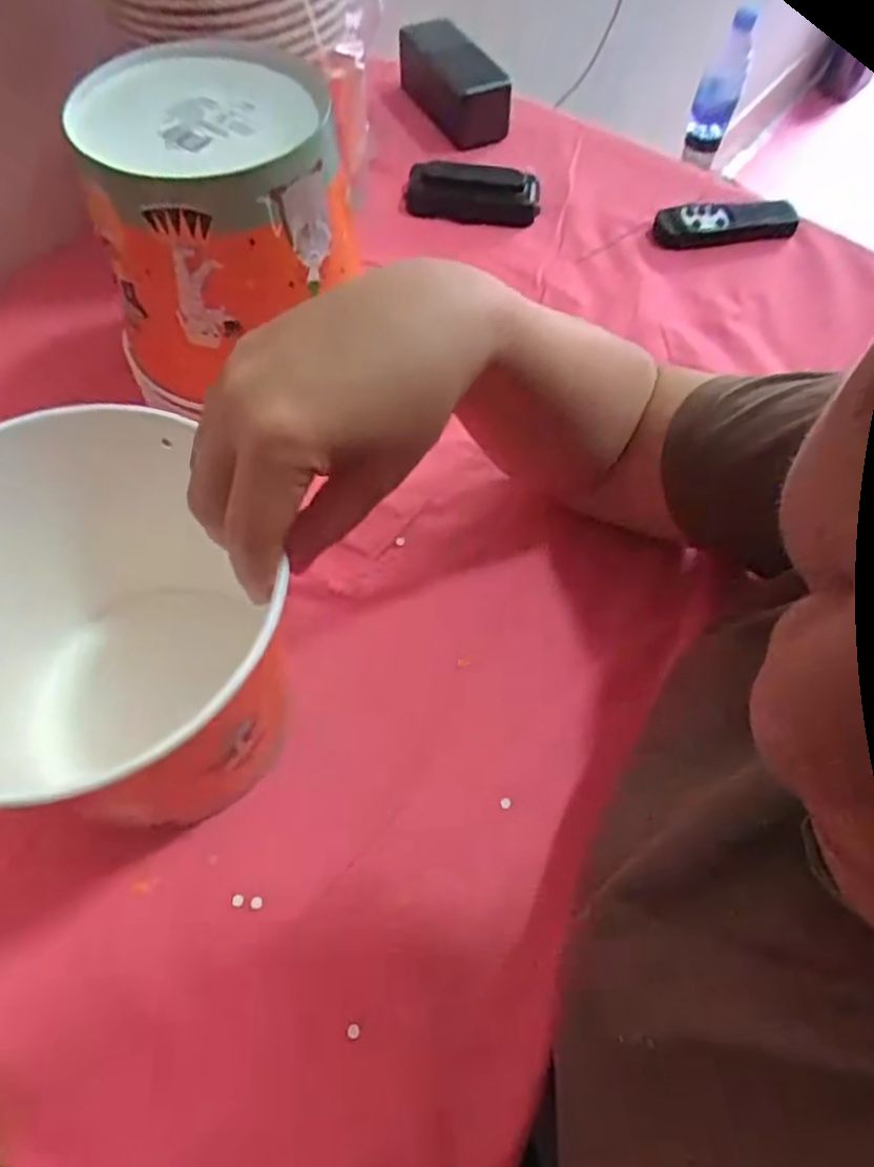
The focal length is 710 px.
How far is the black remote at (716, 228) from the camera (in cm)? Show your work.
Edge pixels: (651, 228), (799, 222)
Physical size ~ 11.9 cm
Size in pixels = sqrt((799 - 651)**2 + (228 - 222)**2) = 148 px
Depth = focal length * physical size / size in pixels = 710 * 11.9 / 148 = 57.1 cm
